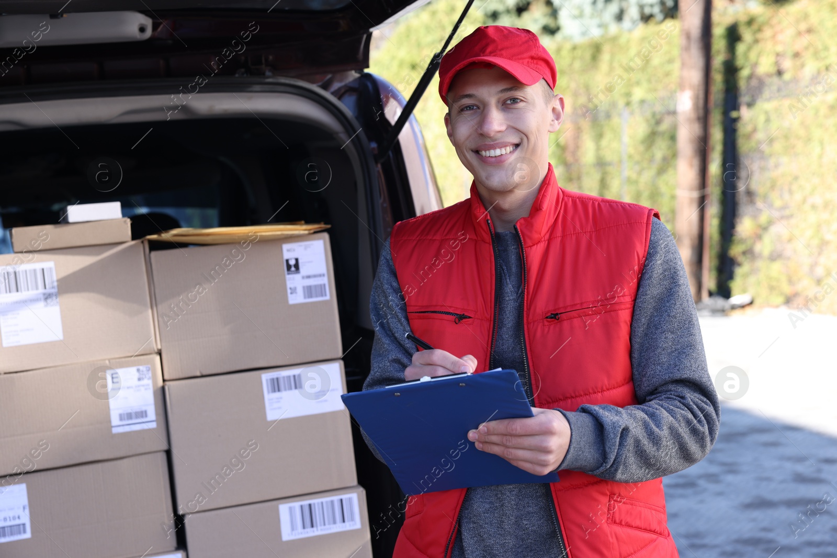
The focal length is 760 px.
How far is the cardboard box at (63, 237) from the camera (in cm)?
199.5
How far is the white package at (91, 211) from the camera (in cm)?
205.5
